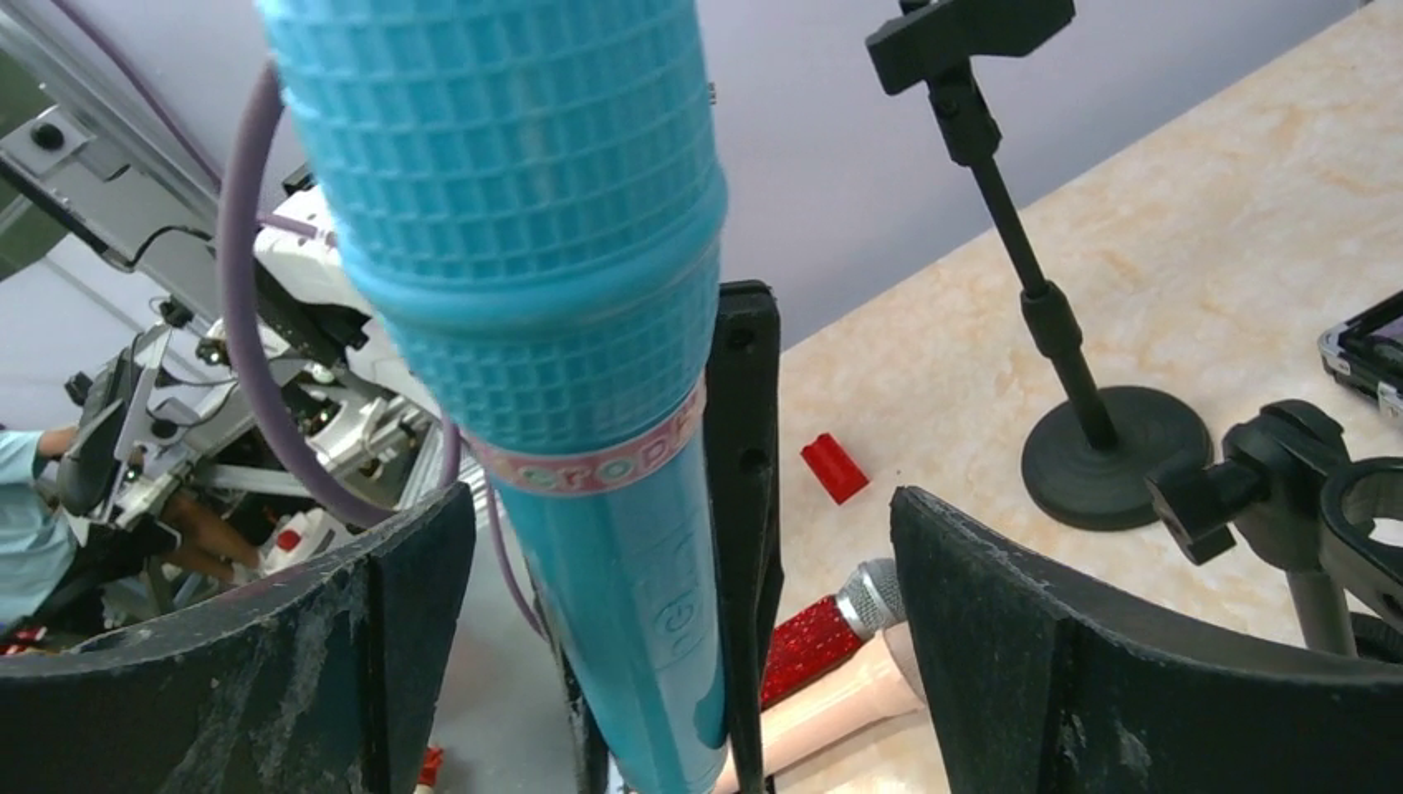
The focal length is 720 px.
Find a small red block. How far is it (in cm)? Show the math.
Location: (834, 470)
Opposite edges: (814, 441), (854, 494)
Apparent size = sqrt((854 - 814)^2 + (494 - 441)^2) = 66 px
Actual size ≈ 5.7 cm
Depth = focal length * actual size / apparent size = 720 * 5.7 / 66 = 62.2 cm
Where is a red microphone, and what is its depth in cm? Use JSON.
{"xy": [826, 632], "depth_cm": 46.0}
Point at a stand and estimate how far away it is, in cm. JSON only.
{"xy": [1117, 429], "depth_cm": 45.6}
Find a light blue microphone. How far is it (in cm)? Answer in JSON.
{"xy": [503, 116], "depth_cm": 6.1}
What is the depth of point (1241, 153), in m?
0.582
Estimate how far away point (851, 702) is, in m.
0.420
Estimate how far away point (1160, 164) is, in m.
0.631
